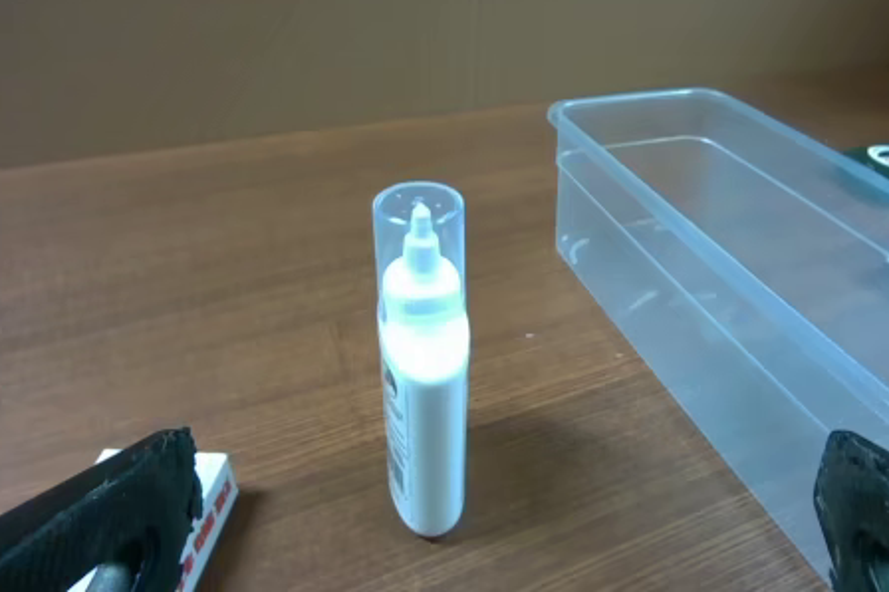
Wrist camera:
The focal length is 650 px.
The estimated distance from the container at (762, 213) to the small white bottle at (419, 211) is 282 mm.
The true width of the small white bottle is 28 mm.
